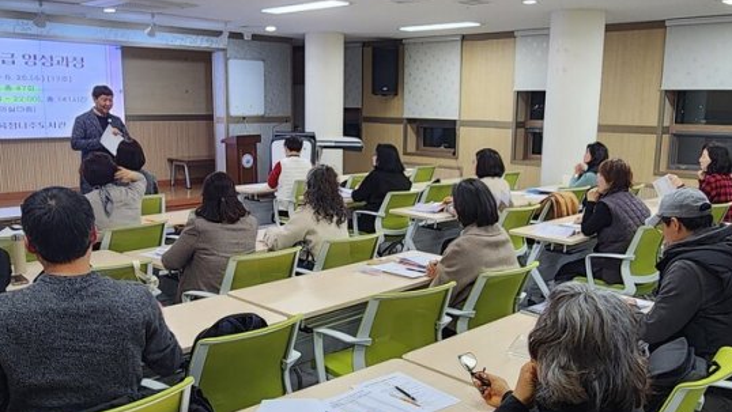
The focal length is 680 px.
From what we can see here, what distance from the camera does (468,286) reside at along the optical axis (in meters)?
3.54

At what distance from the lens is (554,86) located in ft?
27.9

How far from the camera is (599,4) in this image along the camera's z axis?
7811 millimetres

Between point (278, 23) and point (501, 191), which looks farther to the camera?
point (278, 23)

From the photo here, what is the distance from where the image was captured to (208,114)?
13.1 m

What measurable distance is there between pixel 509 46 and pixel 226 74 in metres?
4.89

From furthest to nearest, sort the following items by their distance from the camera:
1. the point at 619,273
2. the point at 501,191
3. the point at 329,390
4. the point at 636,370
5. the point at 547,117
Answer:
the point at 547,117 → the point at 501,191 → the point at 619,273 → the point at 329,390 → the point at 636,370

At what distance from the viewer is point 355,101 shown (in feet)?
43.3

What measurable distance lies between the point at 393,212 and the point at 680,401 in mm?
4429

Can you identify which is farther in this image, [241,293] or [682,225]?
[241,293]

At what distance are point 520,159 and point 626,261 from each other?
6558mm

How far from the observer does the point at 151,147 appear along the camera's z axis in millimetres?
12333

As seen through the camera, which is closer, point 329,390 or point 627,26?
point 329,390

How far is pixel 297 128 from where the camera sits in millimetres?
13565

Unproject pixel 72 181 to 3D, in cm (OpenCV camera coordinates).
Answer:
(-481, -40, 1124)

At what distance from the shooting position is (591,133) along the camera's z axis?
8.59 m

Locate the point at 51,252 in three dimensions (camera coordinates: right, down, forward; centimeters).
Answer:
(-92, 14, 198)

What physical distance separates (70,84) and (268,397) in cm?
958

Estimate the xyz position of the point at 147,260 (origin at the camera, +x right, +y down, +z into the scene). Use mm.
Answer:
(-1331, 333, 4151)

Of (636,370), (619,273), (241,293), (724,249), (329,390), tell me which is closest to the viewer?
(636,370)

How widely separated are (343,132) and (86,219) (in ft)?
35.2

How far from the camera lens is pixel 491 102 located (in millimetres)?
11149

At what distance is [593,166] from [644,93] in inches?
121
